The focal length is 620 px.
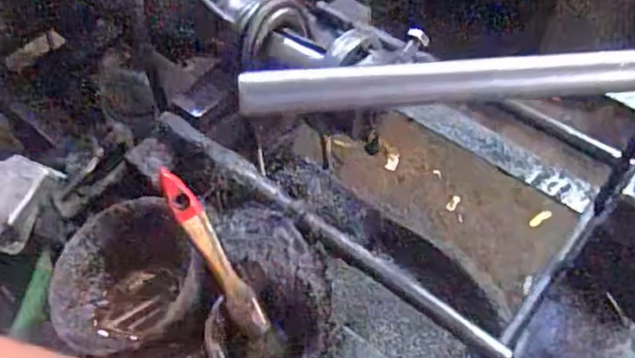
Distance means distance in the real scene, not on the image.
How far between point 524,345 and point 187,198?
9.60 inches

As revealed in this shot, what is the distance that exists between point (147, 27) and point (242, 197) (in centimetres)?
27.2

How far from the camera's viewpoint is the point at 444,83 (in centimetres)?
27.0

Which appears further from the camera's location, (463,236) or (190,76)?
(463,236)

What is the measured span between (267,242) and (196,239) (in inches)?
2.20

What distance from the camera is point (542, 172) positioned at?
0.604 metres

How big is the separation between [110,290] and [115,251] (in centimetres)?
3.2

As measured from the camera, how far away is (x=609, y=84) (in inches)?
11.02

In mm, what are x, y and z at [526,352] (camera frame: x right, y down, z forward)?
(131, 108, 386)

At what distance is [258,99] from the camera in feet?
0.875

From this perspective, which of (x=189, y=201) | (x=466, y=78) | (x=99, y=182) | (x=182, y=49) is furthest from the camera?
(x=182, y=49)

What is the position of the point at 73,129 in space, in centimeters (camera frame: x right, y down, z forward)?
(-29.6, -6.0, 74.1)

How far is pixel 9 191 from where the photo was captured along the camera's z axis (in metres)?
0.538

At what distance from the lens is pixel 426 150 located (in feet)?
4.371

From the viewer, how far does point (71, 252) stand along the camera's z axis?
0.494m

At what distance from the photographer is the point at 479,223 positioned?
51.38 inches

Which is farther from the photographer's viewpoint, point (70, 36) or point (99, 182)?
point (70, 36)

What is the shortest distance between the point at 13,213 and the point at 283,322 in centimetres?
26.1

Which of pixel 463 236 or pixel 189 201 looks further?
pixel 463 236

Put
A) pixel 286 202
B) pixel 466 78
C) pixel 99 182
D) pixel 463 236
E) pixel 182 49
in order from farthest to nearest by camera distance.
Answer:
pixel 463 236
pixel 182 49
pixel 99 182
pixel 286 202
pixel 466 78

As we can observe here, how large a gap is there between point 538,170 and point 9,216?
1.617 feet

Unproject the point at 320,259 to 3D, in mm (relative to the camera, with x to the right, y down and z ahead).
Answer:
(2, 60, 457)

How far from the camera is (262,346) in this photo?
18.06 inches
